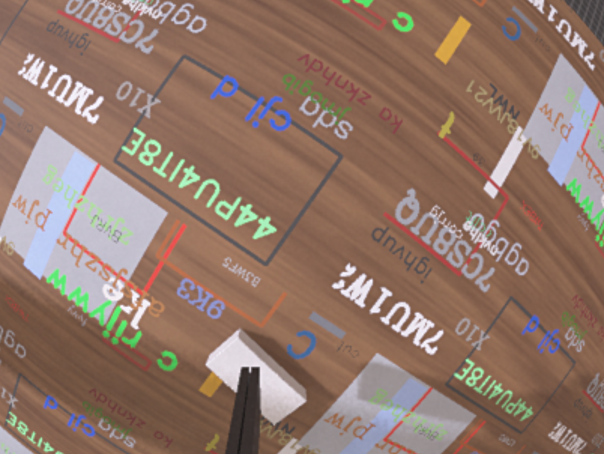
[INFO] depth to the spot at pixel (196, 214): 6.0 in
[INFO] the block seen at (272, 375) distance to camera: 5.9 in
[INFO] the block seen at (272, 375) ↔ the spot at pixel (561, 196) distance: 7.1 in
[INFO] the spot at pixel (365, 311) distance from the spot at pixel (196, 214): 3.5 in
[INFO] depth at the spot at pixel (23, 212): 5.8 in
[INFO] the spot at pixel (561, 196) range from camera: 6.5 in
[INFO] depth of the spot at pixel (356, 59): 6.0 in
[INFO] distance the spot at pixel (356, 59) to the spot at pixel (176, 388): 7.2 in
